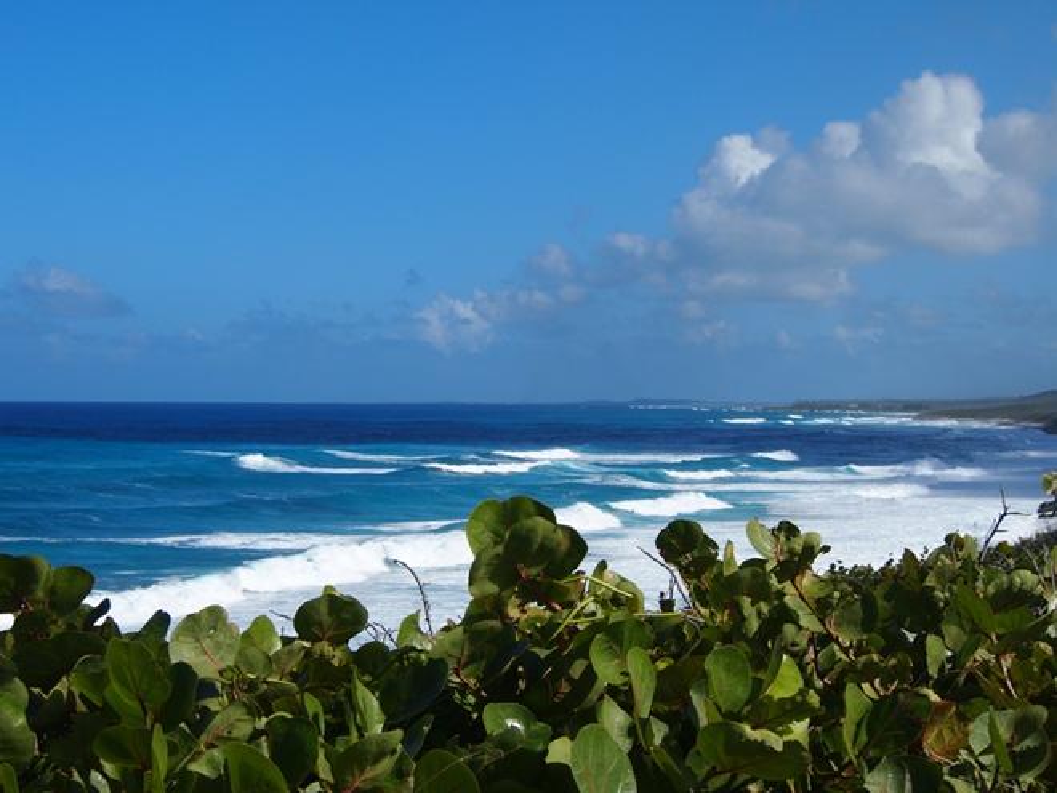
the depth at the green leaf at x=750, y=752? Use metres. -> 2.15 m.
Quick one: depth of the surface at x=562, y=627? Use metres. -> 2.57 m.
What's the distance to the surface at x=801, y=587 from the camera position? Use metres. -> 2.87 m.
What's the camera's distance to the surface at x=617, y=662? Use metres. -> 2.36 m.
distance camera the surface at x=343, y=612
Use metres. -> 2.61 m.
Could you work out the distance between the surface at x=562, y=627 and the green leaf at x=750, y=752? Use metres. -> 0.48 m.
